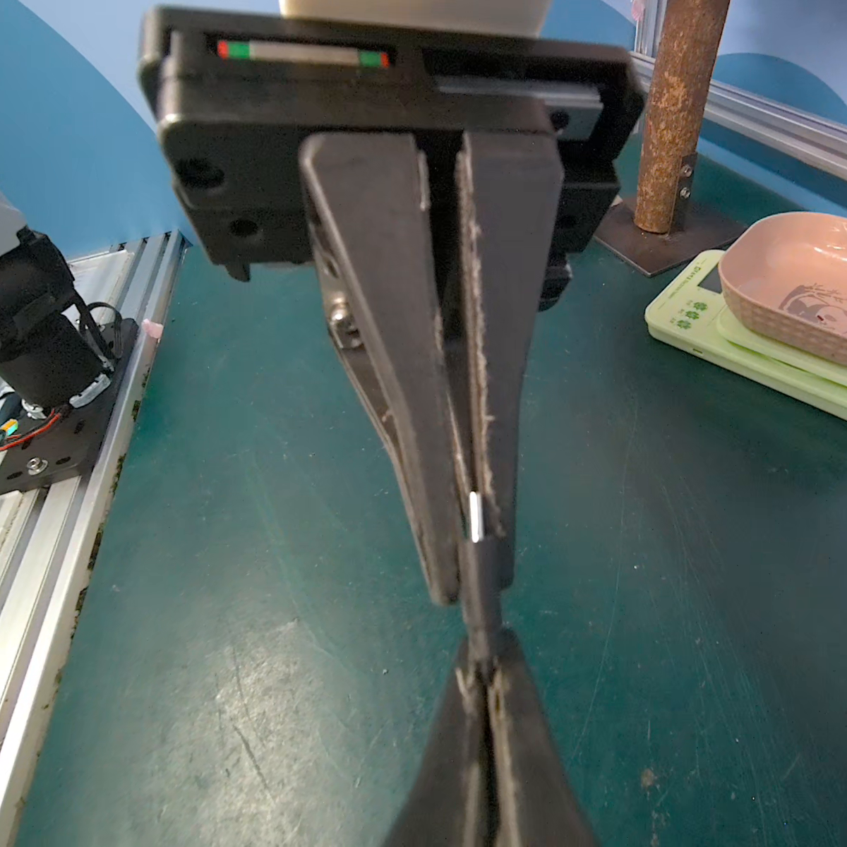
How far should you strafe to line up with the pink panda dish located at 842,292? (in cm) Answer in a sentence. Seen from the wrist camera, the pink panda dish located at 842,292 is offset from the fingertips by 28.8 cm to the right.
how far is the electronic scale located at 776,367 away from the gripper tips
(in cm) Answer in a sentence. Right now, the electronic scale located at 776,367 is 34.3 cm from the gripper tips.
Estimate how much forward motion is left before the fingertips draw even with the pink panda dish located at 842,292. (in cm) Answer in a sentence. Only counting the approach direction, the pink panda dish located at 842,292 is forward of the fingertip plane by 31.5 cm.
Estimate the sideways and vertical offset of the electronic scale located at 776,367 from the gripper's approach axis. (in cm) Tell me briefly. Go 21.6 cm to the right and 5.0 cm down.
